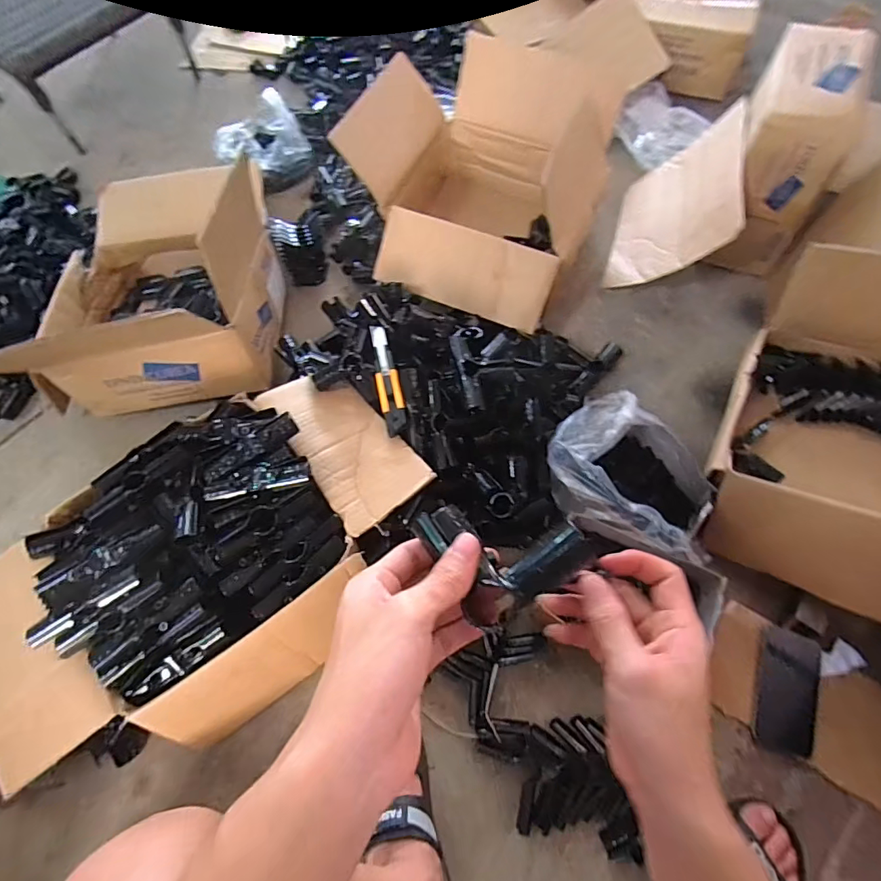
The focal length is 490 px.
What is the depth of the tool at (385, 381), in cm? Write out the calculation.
Opposite edges: (373, 325), (399, 434)
Actual size parallel to the image plane ≈ 16.8 cm
Size in pixels = √((399 - 373)² + (434 - 325)²) = 112 px
Depth = focal length · actual size / size in pixels = 490 · 16.8 / 112 = 73.5 cm
